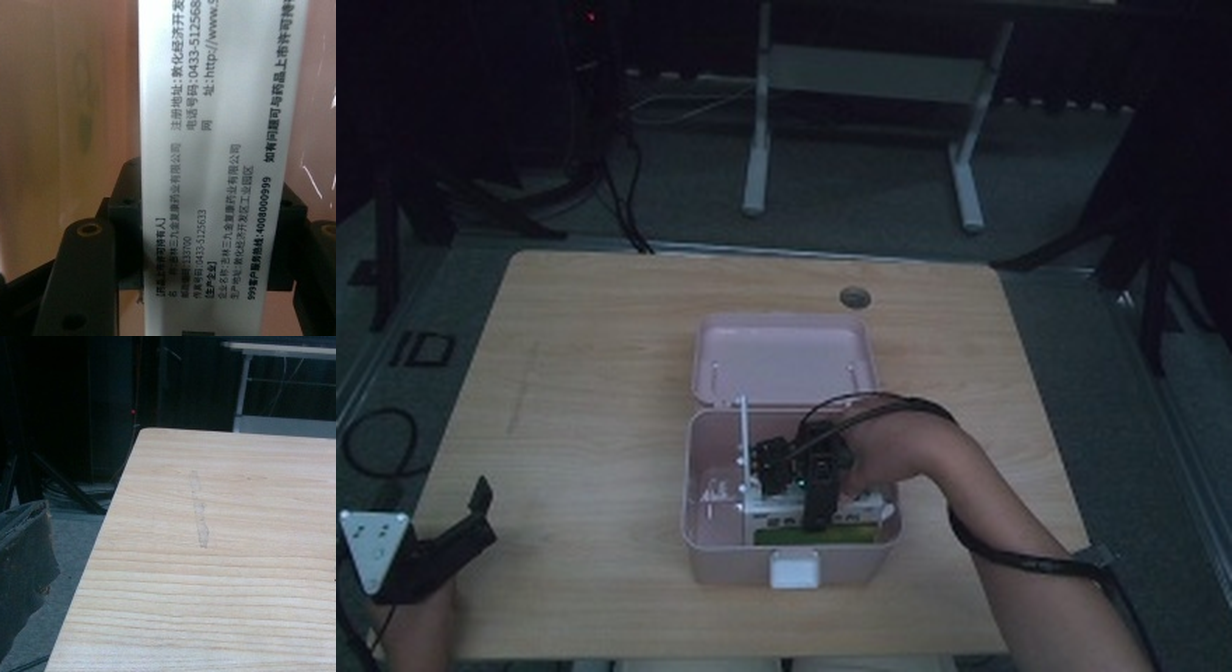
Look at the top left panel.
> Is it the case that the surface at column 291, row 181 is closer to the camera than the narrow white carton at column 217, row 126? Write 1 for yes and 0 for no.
0
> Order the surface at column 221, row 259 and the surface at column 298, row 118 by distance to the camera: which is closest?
surface at column 221, row 259
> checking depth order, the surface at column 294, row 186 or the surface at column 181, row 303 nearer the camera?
surface at column 181, row 303
